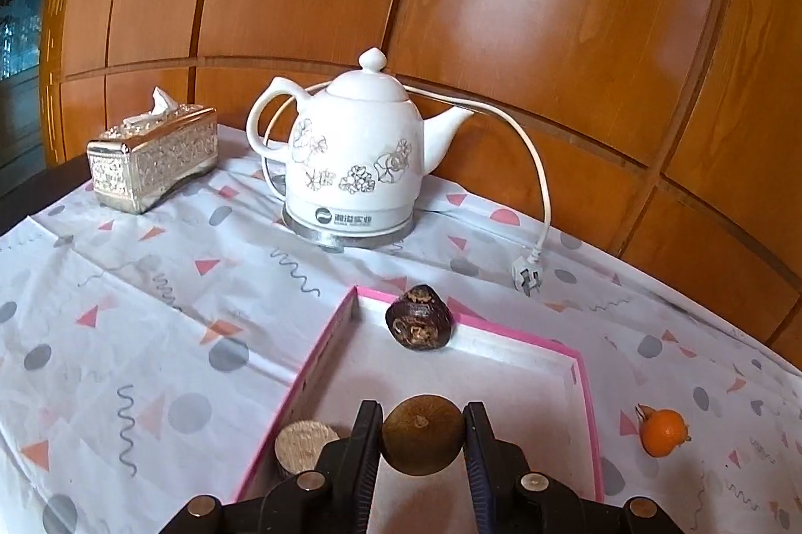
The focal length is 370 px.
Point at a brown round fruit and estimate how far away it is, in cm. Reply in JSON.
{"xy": [422, 436], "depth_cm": 10.5}
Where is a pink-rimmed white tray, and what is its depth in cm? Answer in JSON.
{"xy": [542, 344], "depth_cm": 26.8}
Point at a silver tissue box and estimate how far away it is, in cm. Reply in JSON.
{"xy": [154, 160], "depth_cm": 32.0}
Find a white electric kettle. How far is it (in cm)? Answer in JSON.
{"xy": [358, 163], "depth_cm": 30.4}
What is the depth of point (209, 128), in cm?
39.1
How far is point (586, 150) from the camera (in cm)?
39.2
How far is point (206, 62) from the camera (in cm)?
43.6
